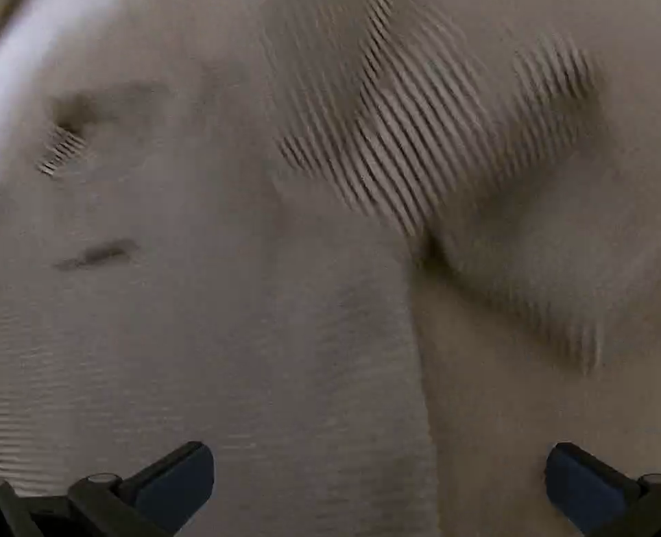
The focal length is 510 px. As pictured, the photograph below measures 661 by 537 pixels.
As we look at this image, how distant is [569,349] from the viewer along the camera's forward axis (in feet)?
0.480

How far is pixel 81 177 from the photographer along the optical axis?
28.5 cm

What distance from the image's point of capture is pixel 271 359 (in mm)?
183

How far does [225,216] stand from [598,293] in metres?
0.155

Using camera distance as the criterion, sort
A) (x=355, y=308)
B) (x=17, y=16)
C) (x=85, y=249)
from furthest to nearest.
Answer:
(x=17, y=16) > (x=85, y=249) > (x=355, y=308)

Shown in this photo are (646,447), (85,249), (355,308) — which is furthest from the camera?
(85,249)

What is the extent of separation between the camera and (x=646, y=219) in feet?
0.509

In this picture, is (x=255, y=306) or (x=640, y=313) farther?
(x=255, y=306)

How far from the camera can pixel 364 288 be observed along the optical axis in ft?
0.596

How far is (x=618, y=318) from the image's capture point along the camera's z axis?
143mm

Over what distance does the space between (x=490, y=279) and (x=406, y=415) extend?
0.176 ft

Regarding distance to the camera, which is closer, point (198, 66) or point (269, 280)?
point (269, 280)

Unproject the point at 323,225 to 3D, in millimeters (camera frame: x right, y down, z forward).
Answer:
(-3, -17, 204)

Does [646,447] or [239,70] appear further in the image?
[239,70]

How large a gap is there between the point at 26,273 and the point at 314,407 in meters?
0.206

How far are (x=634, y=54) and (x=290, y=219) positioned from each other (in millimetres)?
173

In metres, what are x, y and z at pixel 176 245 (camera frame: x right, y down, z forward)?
(-0.070, -0.012, 0.227)

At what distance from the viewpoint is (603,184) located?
0.168 metres

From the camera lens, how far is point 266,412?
0.568 feet

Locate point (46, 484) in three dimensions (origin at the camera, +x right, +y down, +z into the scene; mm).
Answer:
(-133, 93, 194)

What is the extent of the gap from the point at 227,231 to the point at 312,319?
0.206 feet

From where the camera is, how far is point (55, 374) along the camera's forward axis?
22.1 cm

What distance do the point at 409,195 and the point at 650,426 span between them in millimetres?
118
